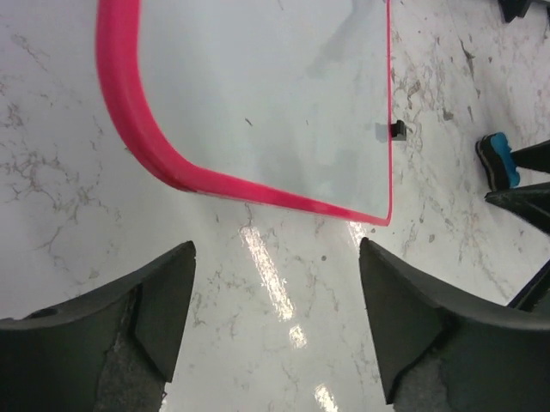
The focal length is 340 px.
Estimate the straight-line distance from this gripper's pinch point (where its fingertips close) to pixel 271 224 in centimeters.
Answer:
13.0

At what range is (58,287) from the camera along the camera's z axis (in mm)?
206

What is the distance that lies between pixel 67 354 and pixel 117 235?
177 millimetres

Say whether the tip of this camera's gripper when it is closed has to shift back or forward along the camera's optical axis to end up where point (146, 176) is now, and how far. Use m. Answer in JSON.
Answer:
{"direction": "forward", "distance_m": 0.086}

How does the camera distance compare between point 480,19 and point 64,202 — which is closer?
point 64,202

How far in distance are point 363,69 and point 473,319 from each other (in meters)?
0.233

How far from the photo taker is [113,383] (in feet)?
0.253

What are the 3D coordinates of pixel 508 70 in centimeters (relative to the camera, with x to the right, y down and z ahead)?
(32.2, -19.3, 47.0)

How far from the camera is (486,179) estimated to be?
42.7cm

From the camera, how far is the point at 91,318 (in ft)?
0.228

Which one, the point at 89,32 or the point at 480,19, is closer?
the point at 89,32

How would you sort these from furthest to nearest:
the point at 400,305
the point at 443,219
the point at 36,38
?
the point at 443,219 > the point at 36,38 > the point at 400,305

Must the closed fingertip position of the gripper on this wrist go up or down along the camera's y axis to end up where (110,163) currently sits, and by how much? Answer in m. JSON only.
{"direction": "up", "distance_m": 0.048}

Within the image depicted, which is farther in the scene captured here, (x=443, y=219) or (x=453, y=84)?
(x=453, y=84)

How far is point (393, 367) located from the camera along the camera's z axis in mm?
104

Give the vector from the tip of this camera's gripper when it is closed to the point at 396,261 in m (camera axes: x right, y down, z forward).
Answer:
(0.042, 0.000, -0.034)

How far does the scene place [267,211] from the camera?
0.278m

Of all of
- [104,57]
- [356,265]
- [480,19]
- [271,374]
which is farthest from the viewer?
[480,19]

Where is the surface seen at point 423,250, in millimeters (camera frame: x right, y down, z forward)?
(155, 46, 362)

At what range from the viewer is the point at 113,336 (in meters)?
0.077

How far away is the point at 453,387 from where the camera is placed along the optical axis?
0.070 m

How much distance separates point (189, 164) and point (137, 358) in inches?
2.13

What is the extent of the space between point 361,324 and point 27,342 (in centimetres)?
30.2

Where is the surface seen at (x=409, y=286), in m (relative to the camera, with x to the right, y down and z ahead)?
(0.035, 0.022, 0.092)

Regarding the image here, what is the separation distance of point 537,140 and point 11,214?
0.628m

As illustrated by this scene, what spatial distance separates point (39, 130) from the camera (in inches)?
8.17

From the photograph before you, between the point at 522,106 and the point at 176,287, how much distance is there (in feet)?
1.826
